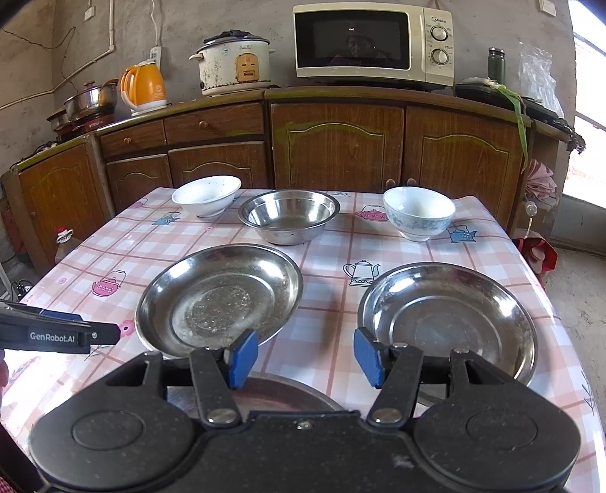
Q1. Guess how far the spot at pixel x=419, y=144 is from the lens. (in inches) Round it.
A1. about 26 inches

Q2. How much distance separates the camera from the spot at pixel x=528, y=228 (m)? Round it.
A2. about 0.65 metres

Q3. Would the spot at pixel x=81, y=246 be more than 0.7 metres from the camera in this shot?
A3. no

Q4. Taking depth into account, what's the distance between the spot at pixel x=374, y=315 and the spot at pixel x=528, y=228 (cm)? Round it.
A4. about 71 centimetres

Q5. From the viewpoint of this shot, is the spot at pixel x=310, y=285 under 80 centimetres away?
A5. yes

